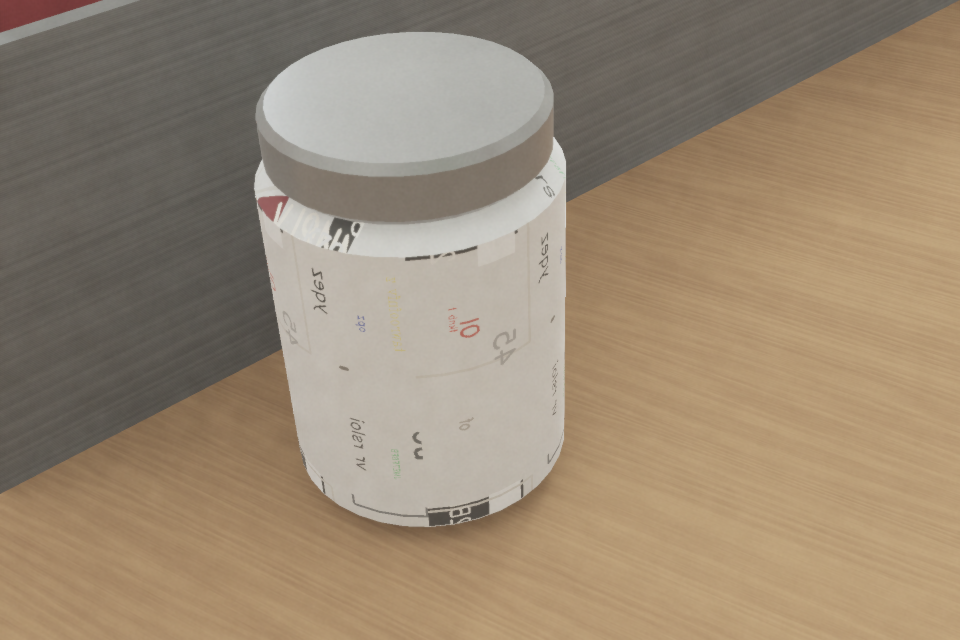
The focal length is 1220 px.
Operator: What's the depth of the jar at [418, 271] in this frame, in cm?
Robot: It's roughly 26.0 centimeters from the lens.
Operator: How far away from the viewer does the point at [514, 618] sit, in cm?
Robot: Close to 29.2 centimeters.
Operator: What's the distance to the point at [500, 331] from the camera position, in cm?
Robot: Looks like 27.7 centimeters.
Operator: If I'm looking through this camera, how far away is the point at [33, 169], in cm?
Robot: About 29.5 centimeters from the camera.
